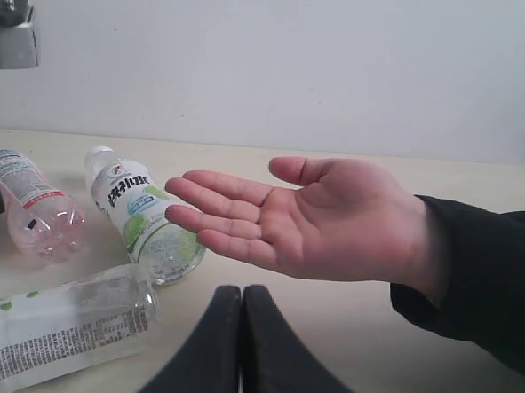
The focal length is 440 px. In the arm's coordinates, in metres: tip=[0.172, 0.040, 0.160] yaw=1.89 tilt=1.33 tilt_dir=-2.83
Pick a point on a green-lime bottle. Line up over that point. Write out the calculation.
Green-lime bottle: at (147, 221)
Going straight down, the gripper lands: below the picture
Error right in the picture ≈ -0.072 m
Error up in the picture ≈ 0.224 m
Picture right, in the arm's axes = (cos(yaw), sin(yaw)) = (cos(1.89), sin(1.89)) = (-0.314, 0.949)
Picture up, in the arm's axes = (-sin(yaw), cos(yaw)) = (-0.949, -0.314)
Move = error right × picture right + error up × picture up = -0.072 × (-0.314, 0.949) + 0.224 × (-0.949, -0.314) = (-0.190, -0.139) m
New position = tip + move = (0.172, 0.040) + (-0.190, -0.139) = (-0.018, -0.099) m
Length of the move = √((-0.190)² + (-0.139)²) = 0.235 m
Lined up before the move (within 0.02 m)? 0.235 ≥ 0.02, so no
